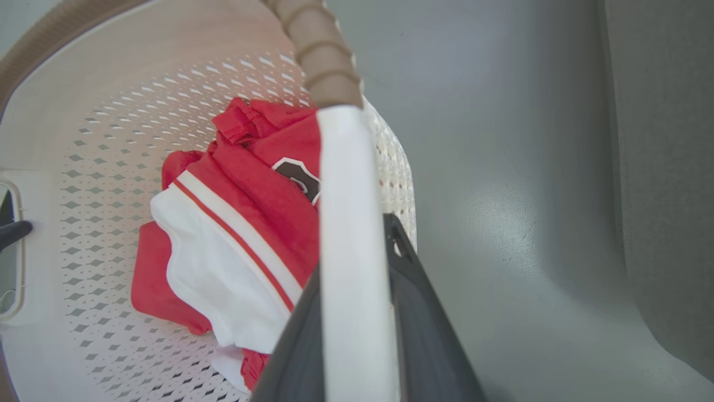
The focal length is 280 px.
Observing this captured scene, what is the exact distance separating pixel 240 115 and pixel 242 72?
0.079 feet

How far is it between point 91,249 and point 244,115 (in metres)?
0.15

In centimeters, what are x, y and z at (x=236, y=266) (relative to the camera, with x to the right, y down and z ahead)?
(-6.2, 3.4, 14.1)

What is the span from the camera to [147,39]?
0.442 feet

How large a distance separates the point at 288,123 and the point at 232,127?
0.04m

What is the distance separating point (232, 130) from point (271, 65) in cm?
4.5

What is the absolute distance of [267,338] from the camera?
0.464 feet

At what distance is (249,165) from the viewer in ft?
0.50

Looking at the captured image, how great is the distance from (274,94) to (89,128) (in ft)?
0.41

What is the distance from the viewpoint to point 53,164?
0.554ft

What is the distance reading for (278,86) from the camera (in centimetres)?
16.4

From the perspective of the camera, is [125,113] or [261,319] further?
[125,113]

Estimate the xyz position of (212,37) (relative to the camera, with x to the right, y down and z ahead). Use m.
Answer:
(-0.073, -0.083, 0.135)

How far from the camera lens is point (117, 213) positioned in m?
0.20

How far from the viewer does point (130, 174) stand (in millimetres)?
203

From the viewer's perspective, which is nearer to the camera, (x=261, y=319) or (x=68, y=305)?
(x=261, y=319)

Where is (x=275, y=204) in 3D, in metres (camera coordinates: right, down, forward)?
(-0.042, 0.002, 0.143)

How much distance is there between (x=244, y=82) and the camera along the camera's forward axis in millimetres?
163

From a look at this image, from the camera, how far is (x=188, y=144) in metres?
0.21

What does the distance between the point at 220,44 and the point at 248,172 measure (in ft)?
0.22
